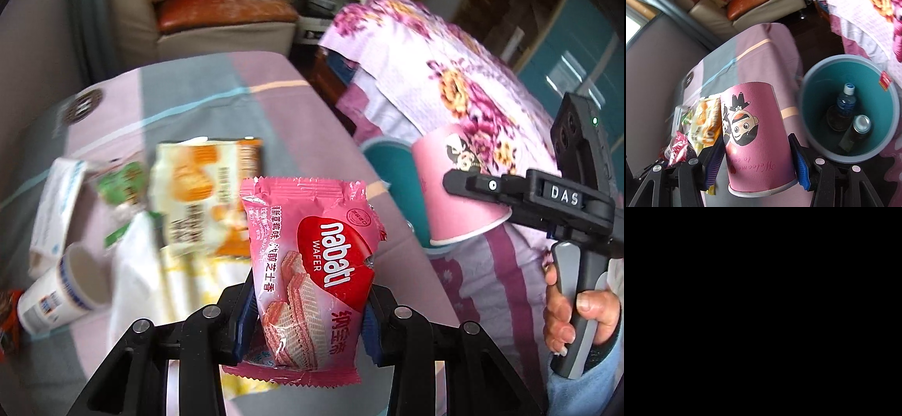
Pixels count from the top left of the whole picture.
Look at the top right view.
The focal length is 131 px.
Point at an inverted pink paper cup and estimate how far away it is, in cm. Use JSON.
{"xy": [757, 136], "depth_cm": 8.7}
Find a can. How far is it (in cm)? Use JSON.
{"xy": [862, 124], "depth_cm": 25.5}
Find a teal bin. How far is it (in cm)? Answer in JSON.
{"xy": [812, 98], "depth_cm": 30.3}
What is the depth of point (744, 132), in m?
0.089
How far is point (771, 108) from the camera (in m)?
0.102
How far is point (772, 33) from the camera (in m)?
0.388
